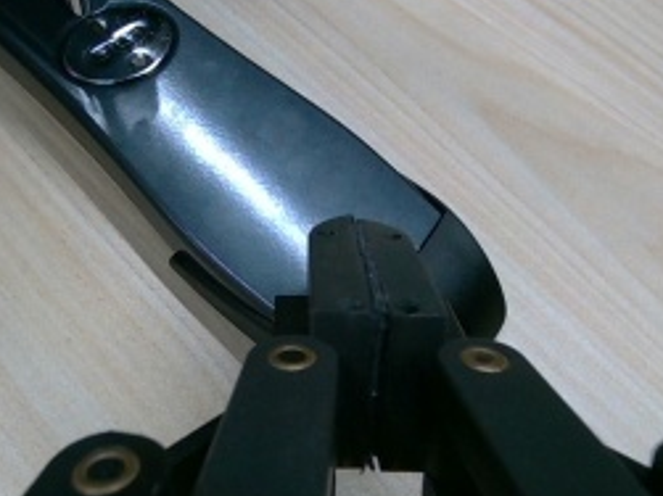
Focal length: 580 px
To put the shiny anvil dead centre, is aiming the camera a bit more to the right the correct fix?
no
If you push the shiny anvil toward the centre of the photo, on which side of it are you, right or left?
left
